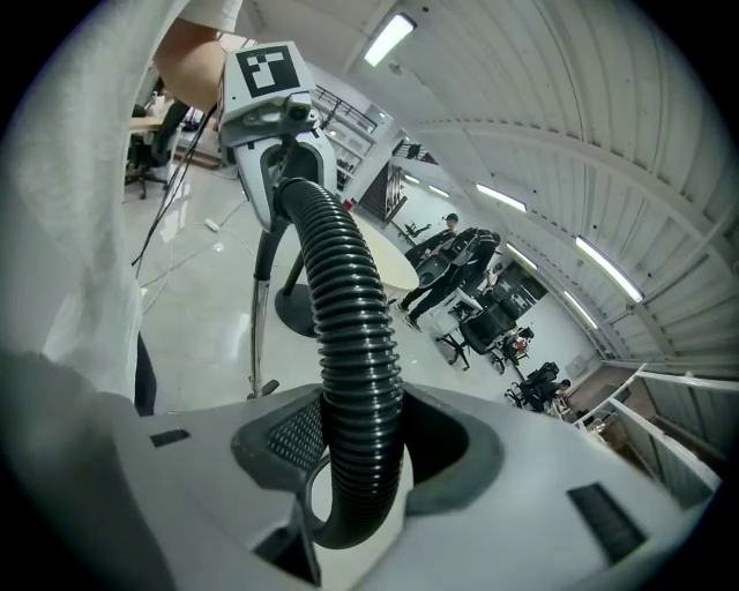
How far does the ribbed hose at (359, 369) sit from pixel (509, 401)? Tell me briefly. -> 14.0 feet
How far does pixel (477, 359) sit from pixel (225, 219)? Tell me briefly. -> 14.7 feet
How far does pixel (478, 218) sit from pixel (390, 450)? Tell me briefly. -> 20.6 feet
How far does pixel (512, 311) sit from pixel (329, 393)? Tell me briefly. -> 9.7 feet
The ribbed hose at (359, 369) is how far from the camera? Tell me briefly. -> 0.3 feet, roughly.
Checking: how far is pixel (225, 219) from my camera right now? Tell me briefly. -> Estimated at 4.9 feet.
